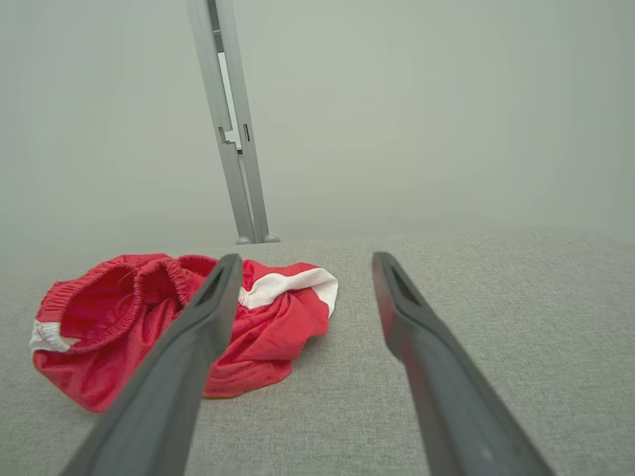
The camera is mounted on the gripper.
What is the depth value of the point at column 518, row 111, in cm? Roughly 65.9 cm.
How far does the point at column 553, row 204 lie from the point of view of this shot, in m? Roughly 0.742 m.
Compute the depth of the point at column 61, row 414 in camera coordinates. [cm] Roughly 23.0 cm.
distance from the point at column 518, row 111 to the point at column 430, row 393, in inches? Roughly 29.6 in.
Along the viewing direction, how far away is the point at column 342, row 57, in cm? Roughly 62.1 cm.
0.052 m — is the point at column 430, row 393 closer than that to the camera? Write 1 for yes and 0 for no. 0
